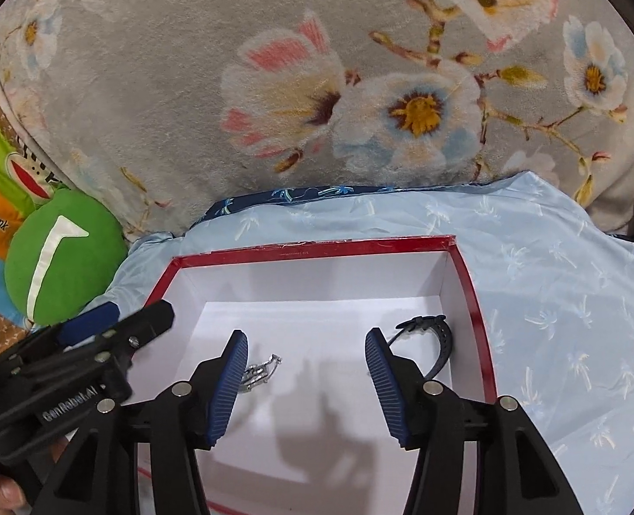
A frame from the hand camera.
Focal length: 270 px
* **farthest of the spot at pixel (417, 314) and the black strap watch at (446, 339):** the spot at pixel (417, 314)
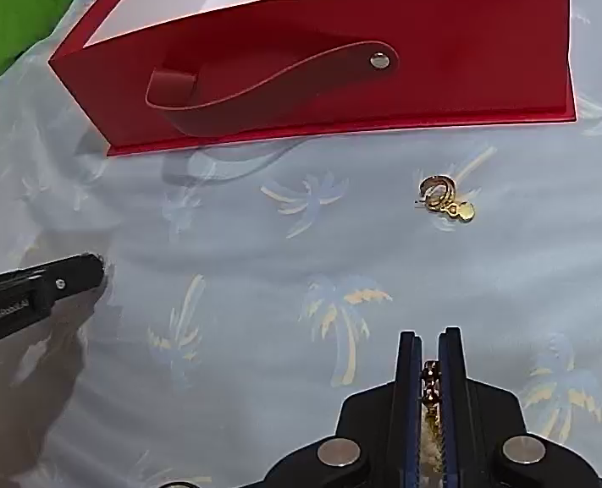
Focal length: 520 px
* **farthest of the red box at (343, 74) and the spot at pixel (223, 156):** the spot at pixel (223, 156)
